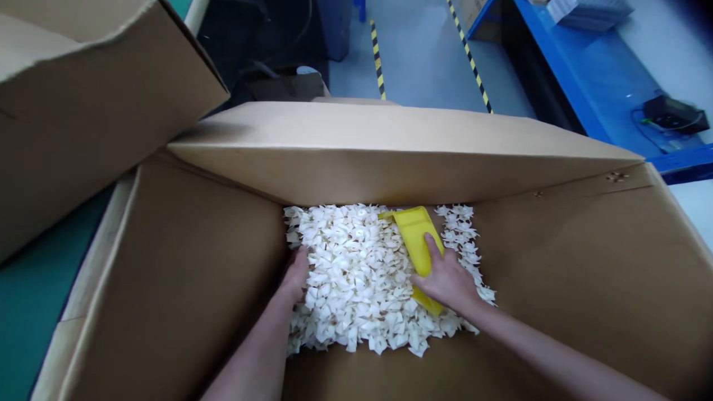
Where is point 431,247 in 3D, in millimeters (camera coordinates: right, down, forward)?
(138, 113, 310)

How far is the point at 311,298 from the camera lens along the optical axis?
0.35 meters

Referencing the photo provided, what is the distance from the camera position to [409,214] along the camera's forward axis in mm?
329

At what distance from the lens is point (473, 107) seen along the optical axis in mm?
1165

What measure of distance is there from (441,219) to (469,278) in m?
0.27

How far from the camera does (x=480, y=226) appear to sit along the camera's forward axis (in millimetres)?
465

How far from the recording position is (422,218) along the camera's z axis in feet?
1.09

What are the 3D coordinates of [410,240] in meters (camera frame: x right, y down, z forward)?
(0.102, 0.098, 0.321)

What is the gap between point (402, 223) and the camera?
325mm

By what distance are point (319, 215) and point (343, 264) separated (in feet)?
0.50

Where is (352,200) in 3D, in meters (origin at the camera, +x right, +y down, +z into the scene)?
(-0.007, 0.000, 0.425)

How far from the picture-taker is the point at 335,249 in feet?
1.32

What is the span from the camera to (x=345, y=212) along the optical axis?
41.2cm

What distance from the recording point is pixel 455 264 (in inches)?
11.56
